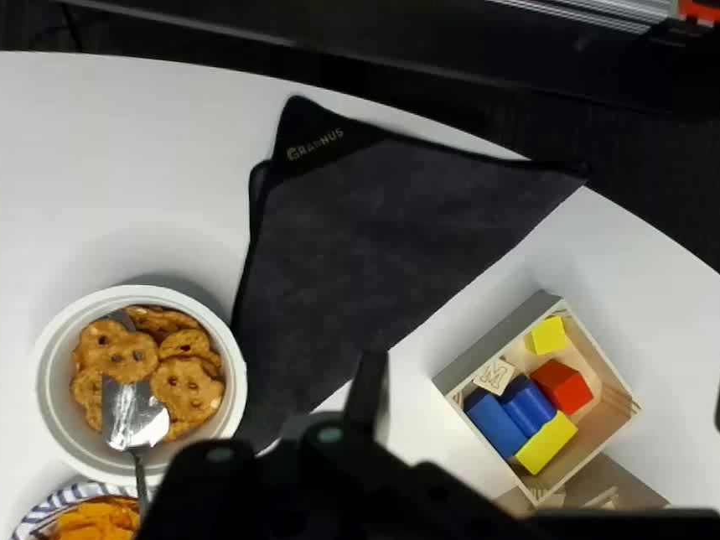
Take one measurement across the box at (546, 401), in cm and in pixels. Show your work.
Physical size ~ 14.6 cm
Edges: (488, 330), (593, 458)
Size in pixels = sqrt((593 - 488)**2 + (458 - 330)**2) = 166 px
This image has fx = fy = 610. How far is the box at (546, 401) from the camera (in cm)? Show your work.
Distance = focal length * physical size / size in pixels = 610 * 14.6 / 166 = 53.7 cm
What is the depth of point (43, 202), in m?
0.490
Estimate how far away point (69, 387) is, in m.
0.484
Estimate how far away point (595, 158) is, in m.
1.408
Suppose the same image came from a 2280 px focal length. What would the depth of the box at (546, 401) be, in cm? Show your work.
Distance = focal length * physical size / size in pixels = 2280 * 14.6 / 166 = 200.5 cm
